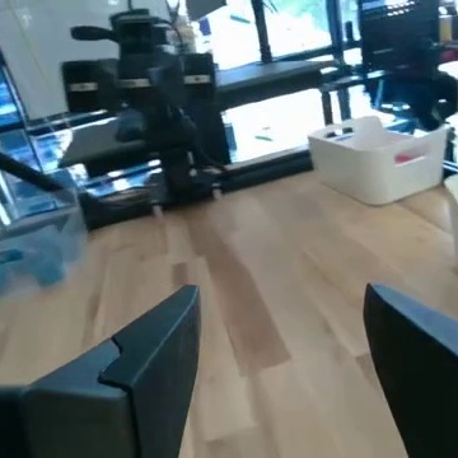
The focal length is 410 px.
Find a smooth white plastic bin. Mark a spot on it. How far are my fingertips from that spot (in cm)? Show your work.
Where the fingertips would meet: pixel (288, 300), depth ≈ 10.9 cm
Smooth white plastic bin: pixel (377, 164), depth ≈ 54.0 cm
Ahead = object depth - fingertip depth = 54.0 - 10.9 = 43.1 cm
Right of the fingertips ≈ 15.7 cm
Down from the fingertips ≈ -10.4 cm
Straight-line distance = √(ahead² + right² + down²) = √(43.1² + 15.7² + (-10.4)²) = 47.0 cm
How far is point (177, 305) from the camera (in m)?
0.091
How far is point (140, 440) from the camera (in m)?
0.063
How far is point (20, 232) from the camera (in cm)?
67.6
